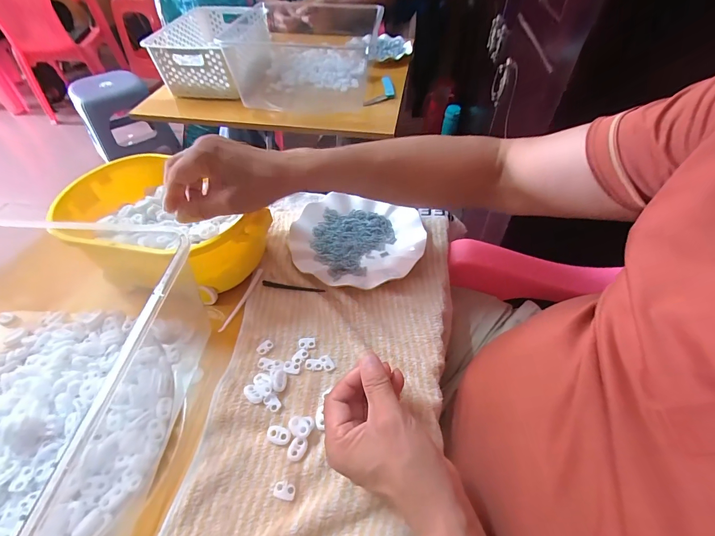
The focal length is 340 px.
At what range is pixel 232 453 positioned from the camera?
0.317 metres

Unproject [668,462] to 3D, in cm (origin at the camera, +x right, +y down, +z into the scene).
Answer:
(17.7, 11.1, 19.4)

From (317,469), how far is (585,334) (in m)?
0.256

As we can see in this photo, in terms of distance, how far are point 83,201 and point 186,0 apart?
3.509 feet

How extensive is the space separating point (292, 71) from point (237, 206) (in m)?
0.673

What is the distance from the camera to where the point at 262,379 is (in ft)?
1.155

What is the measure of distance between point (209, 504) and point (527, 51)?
0.831m

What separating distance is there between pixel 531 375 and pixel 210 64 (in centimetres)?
82.7

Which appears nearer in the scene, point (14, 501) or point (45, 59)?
point (14, 501)

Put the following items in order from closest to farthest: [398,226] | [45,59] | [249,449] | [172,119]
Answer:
[249,449] → [398,226] → [172,119] → [45,59]

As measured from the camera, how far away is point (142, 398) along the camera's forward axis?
33.5 centimetres

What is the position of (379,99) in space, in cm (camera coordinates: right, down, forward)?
(5.2, -39.9, 80.5)

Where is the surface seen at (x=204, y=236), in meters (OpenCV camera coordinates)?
(-0.183, -0.037, 0.408)

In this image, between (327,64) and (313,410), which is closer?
(313,410)

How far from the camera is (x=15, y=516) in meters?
0.282

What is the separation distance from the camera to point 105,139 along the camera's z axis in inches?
55.04

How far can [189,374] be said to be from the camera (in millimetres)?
367

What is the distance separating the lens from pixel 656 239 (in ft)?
0.795

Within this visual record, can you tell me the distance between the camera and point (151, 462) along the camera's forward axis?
304 millimetres

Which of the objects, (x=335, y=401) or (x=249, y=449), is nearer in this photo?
(x=335, y=401)

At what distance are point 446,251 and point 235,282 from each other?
0.290 meters

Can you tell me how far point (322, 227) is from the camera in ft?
1.614

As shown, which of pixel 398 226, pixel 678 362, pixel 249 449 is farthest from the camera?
pixel 398 226
